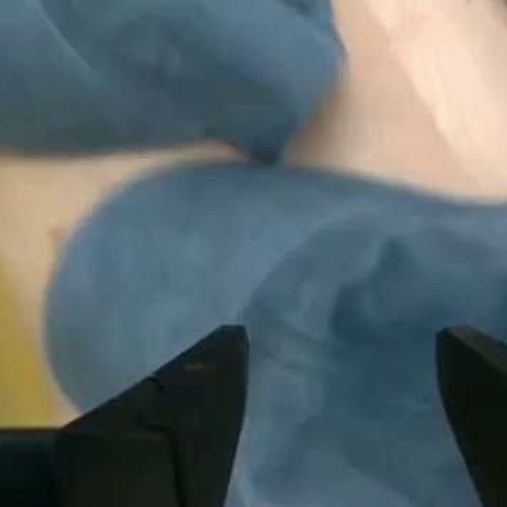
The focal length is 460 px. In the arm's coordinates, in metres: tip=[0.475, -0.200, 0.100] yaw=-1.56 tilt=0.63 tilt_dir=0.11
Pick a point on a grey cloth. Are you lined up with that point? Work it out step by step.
Grey cloth: at (71, 77)
Where the gripper would land if it went straight down: (339, 347)
Gap right in the image ≈ -0.114 m
Gap up in the image ≈ 0.116 m
Image right, in the arm's axes = (cos(yaw), sin(yaw)) = (cos(-1.56), sin(-1.56)) = (0.011, -1.000)
Image up, in the arm's axes = (-sin(yaw), cos(yaw)) = (1.000, 0.011)
Move = gap right × image right + gap up × image up = -0.114 × (0.011, -1.000) + 0.116 × (1.000, 0.011) = (0.115, 0.115) m
Goal = tip + move = (0.475, -0.200) + (0.115, 0.115) = (0.590, -0.085) m
Length of the move = √(0.115² + 0.115²) = 0.163 m
Lined up (within 0.02 m)? 0.163 ≥ 0.02, so no
